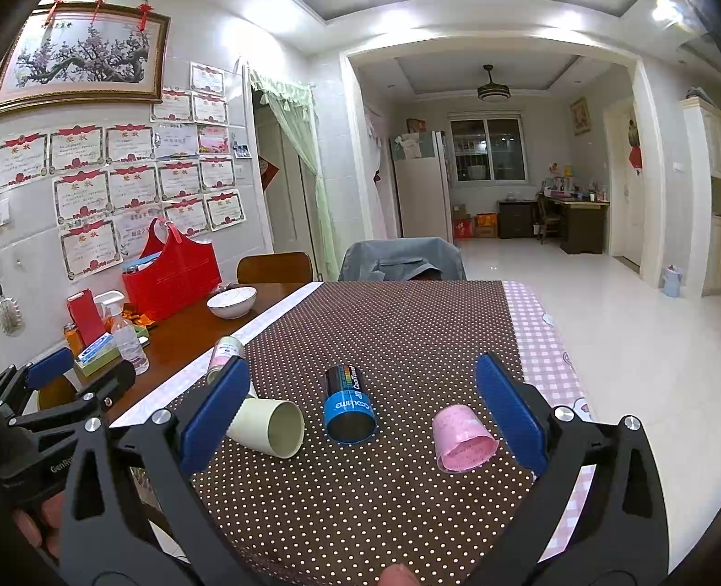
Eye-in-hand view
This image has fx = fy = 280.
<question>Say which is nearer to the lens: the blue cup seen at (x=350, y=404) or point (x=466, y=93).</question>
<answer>blue cup seen at (x=350, y=404)</answer>
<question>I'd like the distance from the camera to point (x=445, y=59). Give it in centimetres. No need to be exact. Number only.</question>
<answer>255</answer>
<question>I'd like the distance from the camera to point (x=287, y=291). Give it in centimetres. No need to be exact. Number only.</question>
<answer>97</answer>
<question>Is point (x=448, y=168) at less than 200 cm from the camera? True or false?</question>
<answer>false</answer>
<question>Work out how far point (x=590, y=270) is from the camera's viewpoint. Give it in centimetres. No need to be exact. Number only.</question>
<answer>244</answer>
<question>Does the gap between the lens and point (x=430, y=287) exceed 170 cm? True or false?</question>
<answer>false</answer>
